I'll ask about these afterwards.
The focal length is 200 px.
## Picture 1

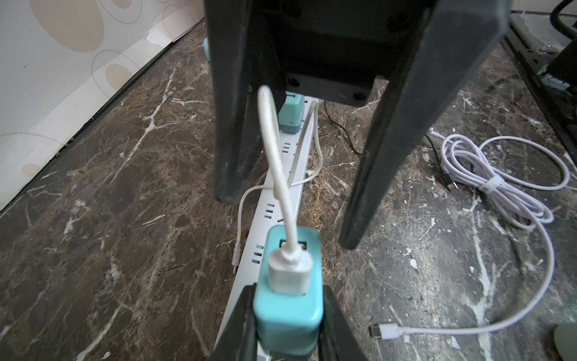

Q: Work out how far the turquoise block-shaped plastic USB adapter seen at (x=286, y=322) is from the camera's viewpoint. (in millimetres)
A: 70 millimeters
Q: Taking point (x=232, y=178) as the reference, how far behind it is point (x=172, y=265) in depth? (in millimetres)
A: 127 millimeters
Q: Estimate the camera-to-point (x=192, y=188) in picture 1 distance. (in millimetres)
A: 264 millimeters
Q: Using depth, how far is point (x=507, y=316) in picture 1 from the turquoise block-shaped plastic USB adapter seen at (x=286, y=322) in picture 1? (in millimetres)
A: 244 millimeters
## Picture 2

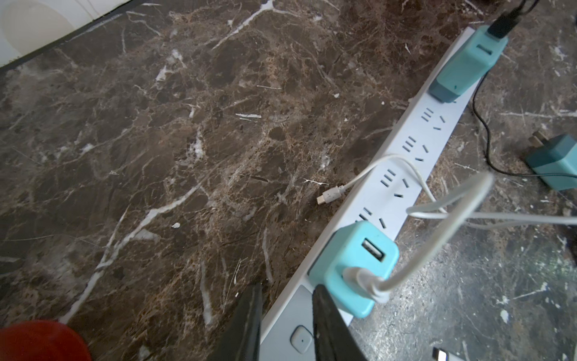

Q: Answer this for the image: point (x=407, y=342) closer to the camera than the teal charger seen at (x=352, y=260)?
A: no
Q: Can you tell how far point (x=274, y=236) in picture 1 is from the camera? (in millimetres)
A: 91 millimeters
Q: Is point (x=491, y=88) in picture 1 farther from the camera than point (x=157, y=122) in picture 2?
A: yes
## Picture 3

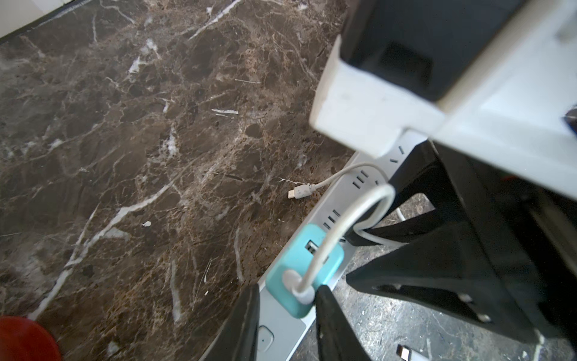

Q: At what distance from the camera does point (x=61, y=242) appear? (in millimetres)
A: 158 millimeters
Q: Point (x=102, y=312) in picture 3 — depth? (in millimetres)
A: 150 millimeters
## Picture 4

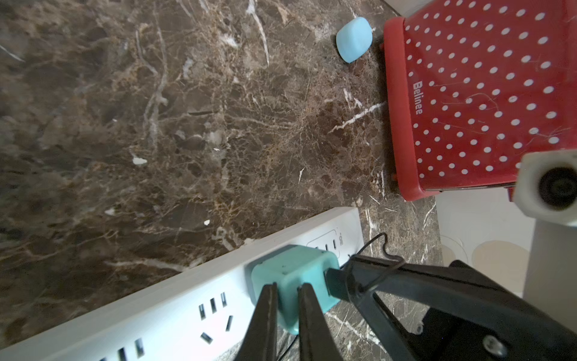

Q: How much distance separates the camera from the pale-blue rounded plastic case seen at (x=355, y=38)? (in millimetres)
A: 250 millimeters
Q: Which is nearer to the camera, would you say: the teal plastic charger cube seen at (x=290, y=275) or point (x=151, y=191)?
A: the teal plastic charger cube seen at (x=290, y=275)
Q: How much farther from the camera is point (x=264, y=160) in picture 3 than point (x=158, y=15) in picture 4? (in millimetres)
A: 60 millimeters
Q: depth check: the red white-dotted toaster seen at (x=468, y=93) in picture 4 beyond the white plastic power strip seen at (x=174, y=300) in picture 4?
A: yes
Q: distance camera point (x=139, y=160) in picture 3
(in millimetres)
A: 182 millimeters
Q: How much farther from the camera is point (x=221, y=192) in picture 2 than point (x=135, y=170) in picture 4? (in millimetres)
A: 58 millimeters
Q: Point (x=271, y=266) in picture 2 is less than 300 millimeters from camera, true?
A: yes
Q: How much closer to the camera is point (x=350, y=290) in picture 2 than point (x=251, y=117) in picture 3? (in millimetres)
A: 109 millimeters
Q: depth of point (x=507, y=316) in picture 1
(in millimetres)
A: 185 millimeters
